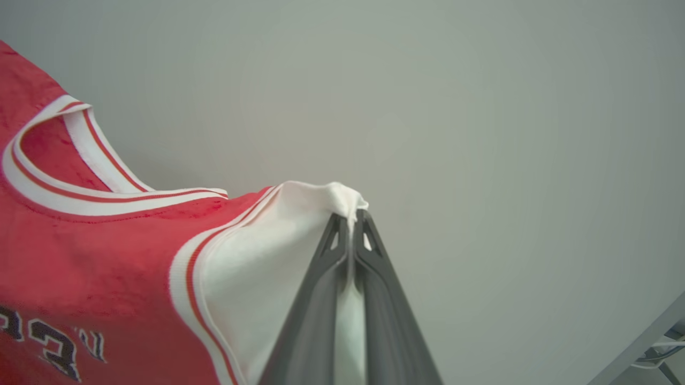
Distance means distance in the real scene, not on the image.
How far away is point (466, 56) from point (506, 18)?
0.049 m

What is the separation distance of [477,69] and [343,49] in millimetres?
133

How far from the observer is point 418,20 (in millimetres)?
251

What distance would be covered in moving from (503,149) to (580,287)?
0.204 meters

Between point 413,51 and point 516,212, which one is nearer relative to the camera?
point 413,51

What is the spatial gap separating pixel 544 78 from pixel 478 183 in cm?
12.0

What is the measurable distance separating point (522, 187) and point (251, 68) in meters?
0.316

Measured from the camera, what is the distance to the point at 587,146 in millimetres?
264

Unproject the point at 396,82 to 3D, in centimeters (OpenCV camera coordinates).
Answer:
(5.5, -11.0, 26.4)

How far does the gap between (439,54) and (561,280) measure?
29.8 cm

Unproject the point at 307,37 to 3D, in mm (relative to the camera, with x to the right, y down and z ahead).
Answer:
(-33, -154, 261)

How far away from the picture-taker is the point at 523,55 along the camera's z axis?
249 mm

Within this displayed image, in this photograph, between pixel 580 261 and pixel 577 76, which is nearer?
pixel 577 76

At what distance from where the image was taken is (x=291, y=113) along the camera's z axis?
281 millimetres

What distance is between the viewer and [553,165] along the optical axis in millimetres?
272

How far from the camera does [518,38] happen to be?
0.246 meters

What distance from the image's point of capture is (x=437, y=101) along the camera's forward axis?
26.5 centimetres

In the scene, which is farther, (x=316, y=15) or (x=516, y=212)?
(x=516, y=212)

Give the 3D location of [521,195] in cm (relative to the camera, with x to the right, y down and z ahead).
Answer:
(19.6, 0.5, 28.3)

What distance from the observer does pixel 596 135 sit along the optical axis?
261 mm

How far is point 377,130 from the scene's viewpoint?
27.8 centimetres
